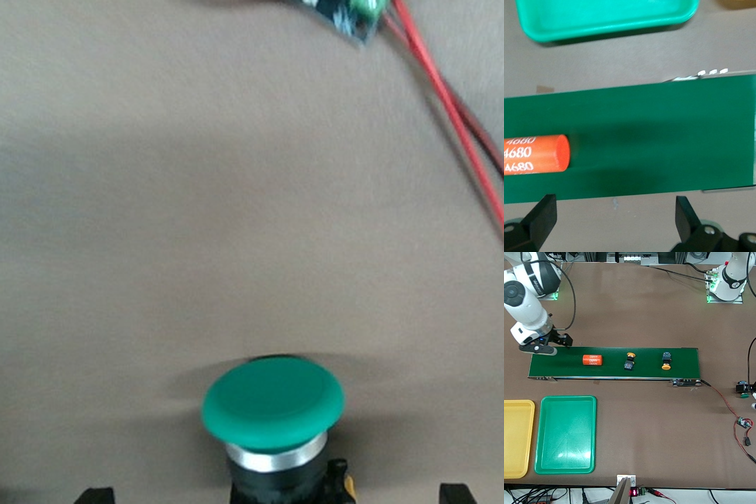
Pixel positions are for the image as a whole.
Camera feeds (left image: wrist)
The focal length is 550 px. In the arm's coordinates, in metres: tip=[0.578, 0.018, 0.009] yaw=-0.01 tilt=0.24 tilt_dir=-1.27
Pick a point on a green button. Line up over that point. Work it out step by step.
Green button: pixel (274, 434)
Where the gripper would land: (281, 498)
Error right in the image ≈ 0.000 m
Error up in the image ≈ 0.031 m
Image right, in the arm's axes = (cos(yaw), sin(yaw)) = (cos(-0.01), sin(-0.01)) = (1.000, -0.010)
Image up, in the arm's axes = (-sin(yaw), cos(yaw)) = (0.010, 1.000)
Move = error right · image right + error up · image up = 0.000 · (1.000, -0.010) + 0.031 · (0.010, 1.000) = (0.000, 0.031) m
Goal = tip + move = (0.578, 0.018) + (0.000, 0.031) = (0.578, 0.049) m
Length of the move = √(0.000² + 0.031²) = 0.031 m
Lined up to begin with (within 0.02 m)? 0.031 ≥ 0.02, so no
